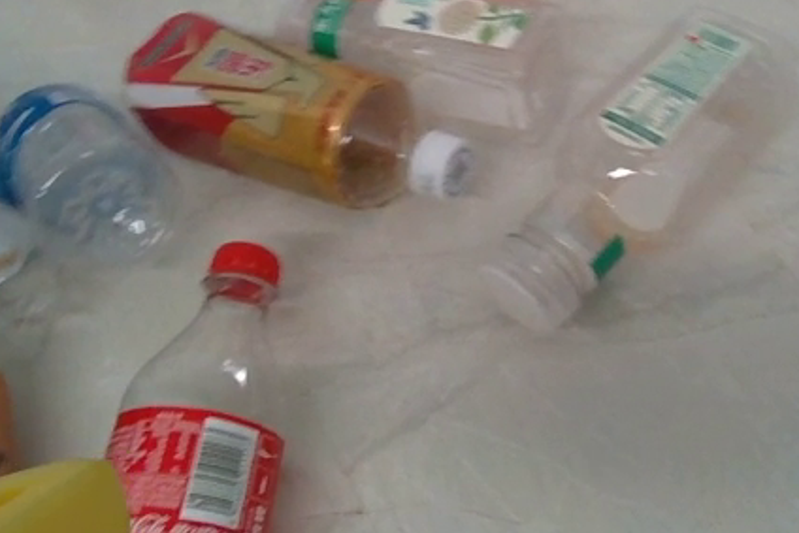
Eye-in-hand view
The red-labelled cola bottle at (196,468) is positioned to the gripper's left.
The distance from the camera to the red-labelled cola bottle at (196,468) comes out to 9.7 inches.
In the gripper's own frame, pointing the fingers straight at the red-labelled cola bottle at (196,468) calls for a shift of 3.8 inches to the left and 4.4 inches down.
